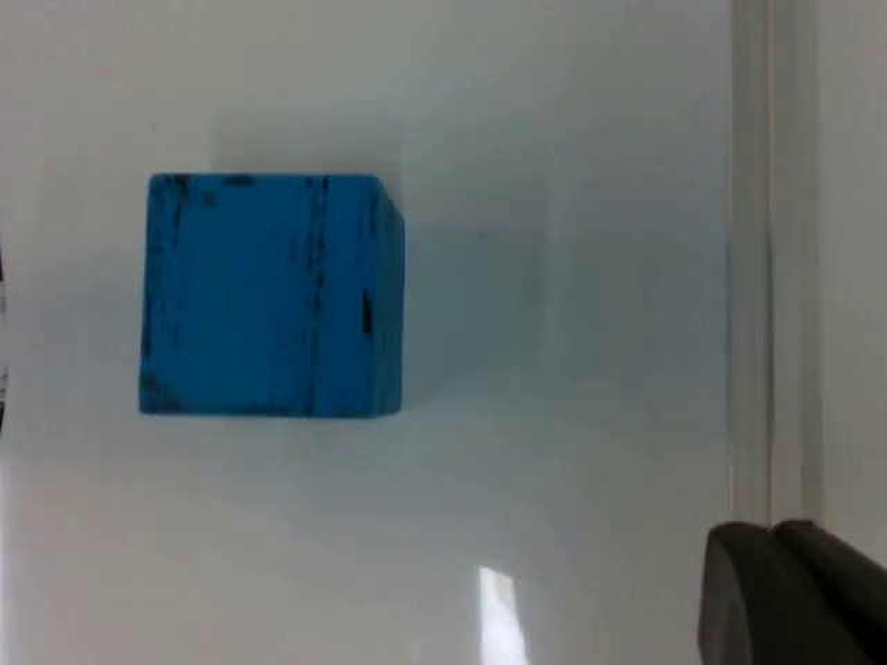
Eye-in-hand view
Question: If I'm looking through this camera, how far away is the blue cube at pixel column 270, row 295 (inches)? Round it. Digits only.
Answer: 7

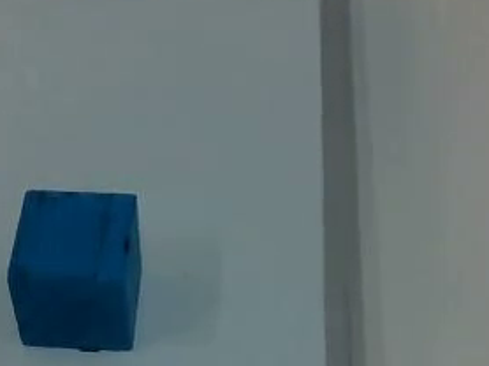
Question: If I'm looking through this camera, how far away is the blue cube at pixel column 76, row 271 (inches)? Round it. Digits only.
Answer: 17

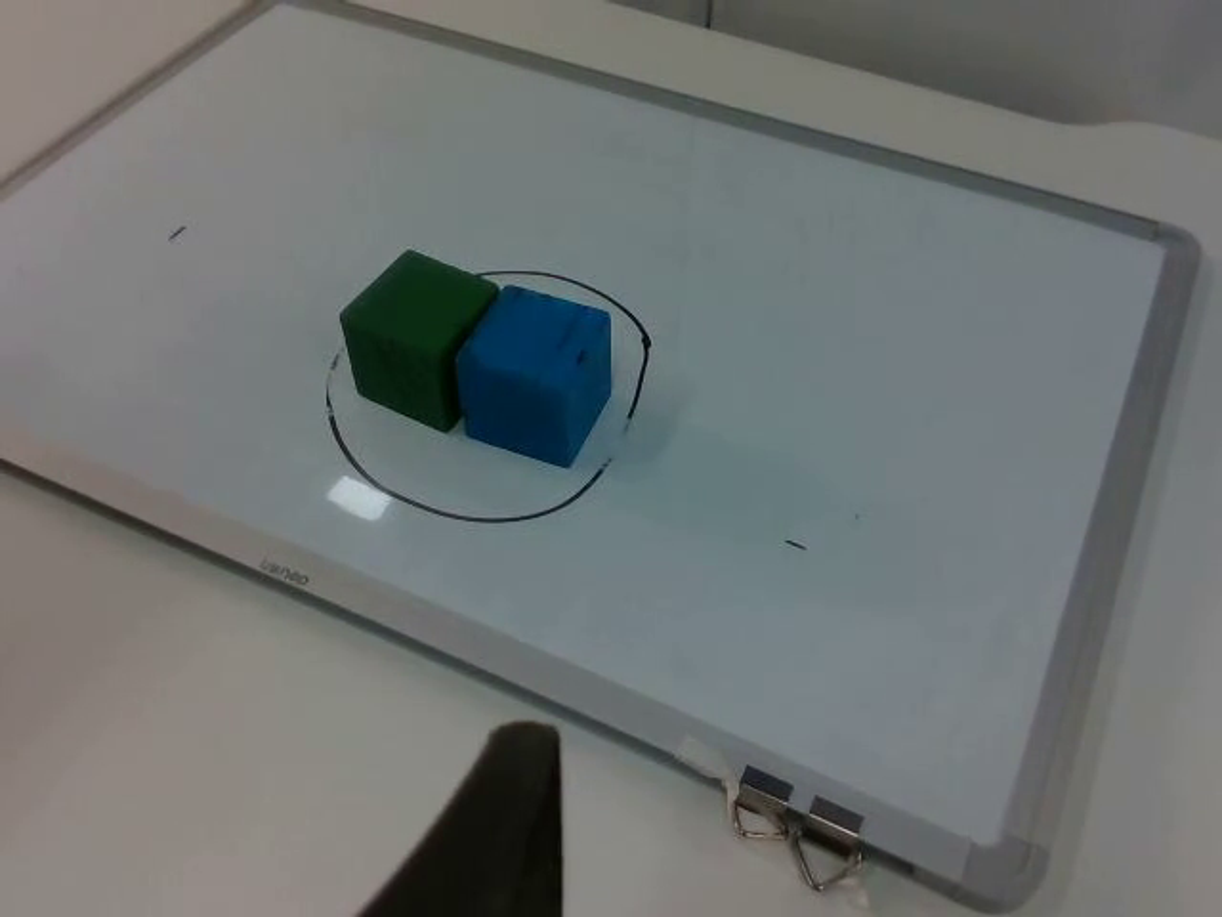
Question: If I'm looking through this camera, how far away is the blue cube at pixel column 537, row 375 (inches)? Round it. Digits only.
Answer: 18

